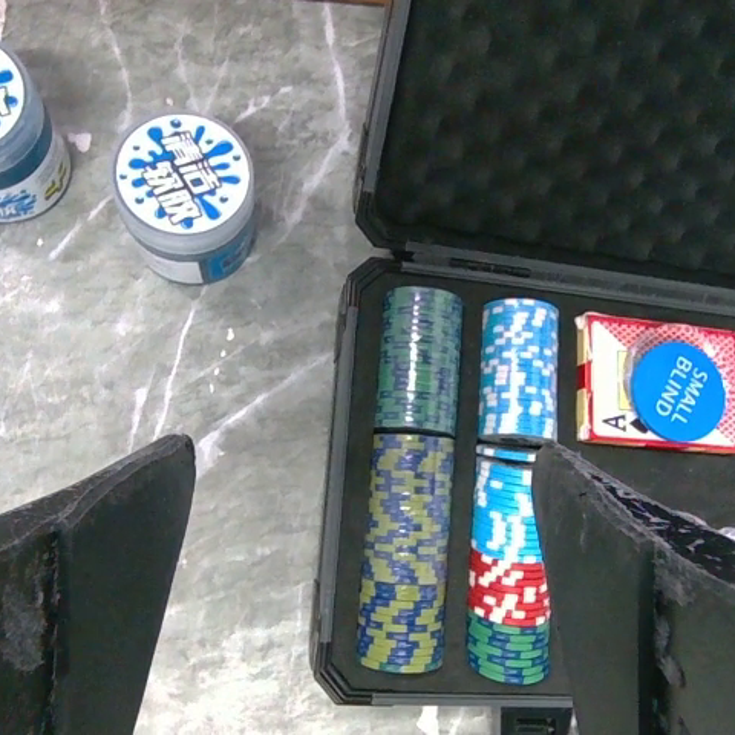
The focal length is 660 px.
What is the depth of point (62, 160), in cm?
33.9
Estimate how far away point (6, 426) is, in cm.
33.0
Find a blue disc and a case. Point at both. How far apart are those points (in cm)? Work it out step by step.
Blue disc: at (679, 391), depth ≈ 32.4 cm
Case: at (734, 164), depth ≈ 34.2 cm
Difference across the image ≈ 12.3 cm
Depth difference = 34.2 - 32.4 = 1.8 cm
Total distance = √(difference across the image² + depth difference²) = √(12.3² + 1.8²) = 12.4 cm
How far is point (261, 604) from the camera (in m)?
0.34
